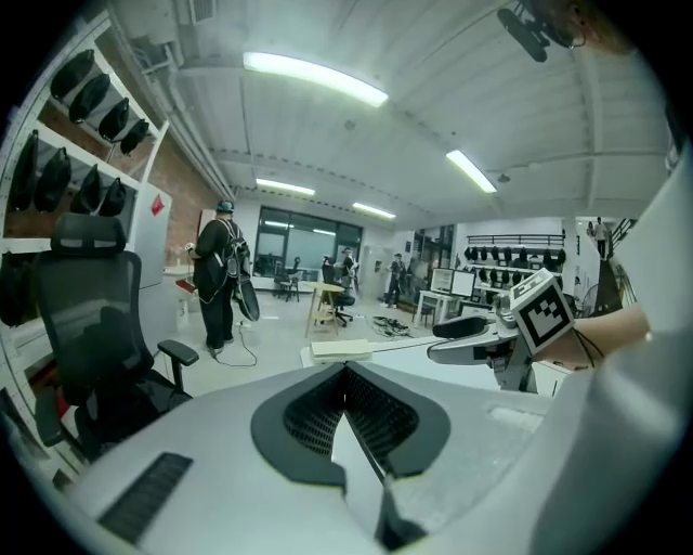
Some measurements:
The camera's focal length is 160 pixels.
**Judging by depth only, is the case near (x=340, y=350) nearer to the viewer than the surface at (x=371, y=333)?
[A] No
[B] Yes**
B

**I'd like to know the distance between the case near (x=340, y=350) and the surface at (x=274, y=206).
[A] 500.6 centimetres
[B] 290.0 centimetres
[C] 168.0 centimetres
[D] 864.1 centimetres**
A

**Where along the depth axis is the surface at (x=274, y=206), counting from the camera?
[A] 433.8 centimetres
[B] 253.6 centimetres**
A

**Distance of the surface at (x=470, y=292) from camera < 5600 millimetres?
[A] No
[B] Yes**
B

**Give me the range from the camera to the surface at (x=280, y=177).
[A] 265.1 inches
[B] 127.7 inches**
B

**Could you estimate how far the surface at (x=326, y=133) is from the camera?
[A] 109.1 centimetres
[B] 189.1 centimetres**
B

